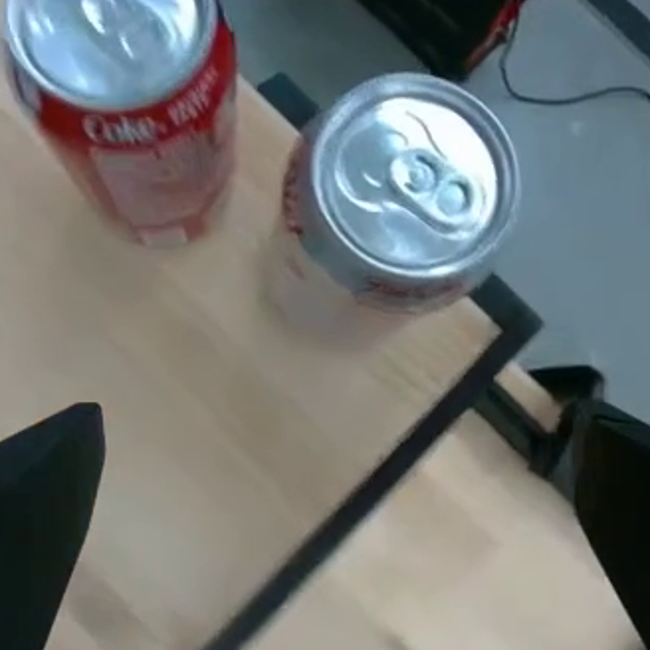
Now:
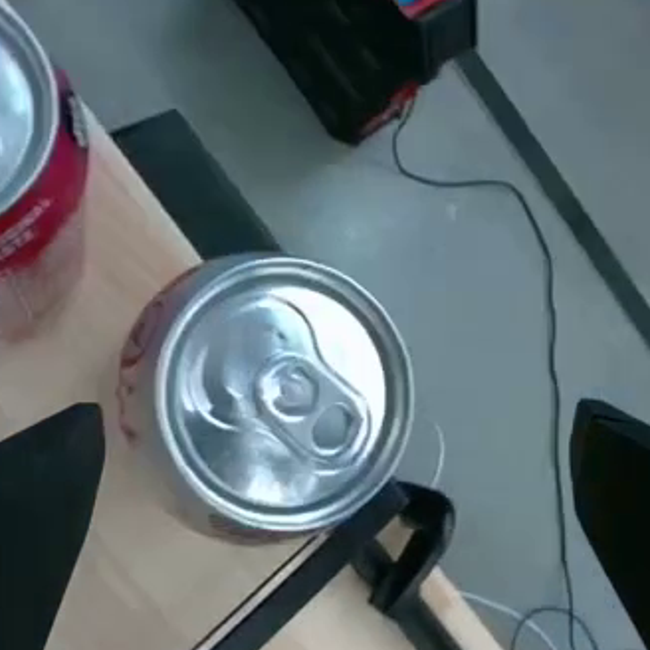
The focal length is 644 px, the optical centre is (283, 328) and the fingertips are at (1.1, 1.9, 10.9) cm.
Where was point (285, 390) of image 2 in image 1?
[412, 175]
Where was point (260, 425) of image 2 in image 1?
[397, 204]
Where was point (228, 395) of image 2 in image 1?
[369, 184]
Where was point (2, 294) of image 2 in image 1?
[188, 158]
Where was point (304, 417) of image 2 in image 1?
[429, 192]
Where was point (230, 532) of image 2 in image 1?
[384, 291]
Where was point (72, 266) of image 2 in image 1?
[231, 149]
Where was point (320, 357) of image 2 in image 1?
[437, 150]
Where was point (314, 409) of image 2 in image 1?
[436, 186]
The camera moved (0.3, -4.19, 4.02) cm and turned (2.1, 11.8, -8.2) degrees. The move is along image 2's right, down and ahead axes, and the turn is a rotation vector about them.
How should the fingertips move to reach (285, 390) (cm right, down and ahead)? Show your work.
Match in image 1: (412, 175)
Lens distortion: small
With the camera's turn undone = (412, 175) rotated by (-2.1, -11.8, 8.2) degrees = (296, 213)
Parallax in y = 213 − 390 = -177 px
Pixels from centre = 213 − 328 = -115 px
Depth = (focal length × move down − pixels from centre × move ahead) ÷ parallax = (644 × (-4.19) − (-115) × 4.02) ÷ (-177) = (-2698.36 − (-462.3)) ÷ (-177) = -2236.06 ÷ (-177) = 12.6 cm
Right of the camera = (x − centre x) × depth ÷ focal length = (285 − 283) × 12.6 ÷ 644 = 0.0 cm
Down from the camera = (y − centre y) × depth ÷ focal length = (390 − 328) × 12.6 ÷ 644 = 1.2 cm
Offset = (right, down, depth) − fingertips = (0.0, 1.2, 12.6) − (1.1, 1.9, 10.9) = (-1.1, -0.7, 1.7) cm
If I closed now, would that point be between the fingertips? no
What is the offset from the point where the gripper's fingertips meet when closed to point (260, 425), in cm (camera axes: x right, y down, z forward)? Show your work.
Match in image 1: (397, 204)
Lens distortion: small
With the camera's turn undone = (397, 204) rotated by (-2.1, -11.8, 8.2) degrees = (278, 238)
Parallax in y = 238 − 425 = -187 px
Pixels from centre = 238 − 328 = -90 px
Depth = (focal length × move down − pixels from centre × move ahead) ÷ parallax = (644 × (-4.19) − (-90) × 4.02) ÷ (-187) = (-2698.36 − (-361.8)) ÷ (-187) = -2336.56 ÷ (-187) = 12.5 cm
Right of the camera = (x − centre x) × depth ÷ focal length = (260 − 283) × 12.5 ÷ 644 = -0.4 cm
Down from the camera = (y − centre y) × depth ÷ focal length = (425 − 328) × 12.5 ÷ 644 = 1.9 cm
Offset = (right, down, depth) − fingertips = (-0.4, 1.9, 12.5) − (1.1, 1.9, 10.9) = (-1.5, 0.0, 1.6) cm
If I closed now, would that point be between the fingertips? maybe
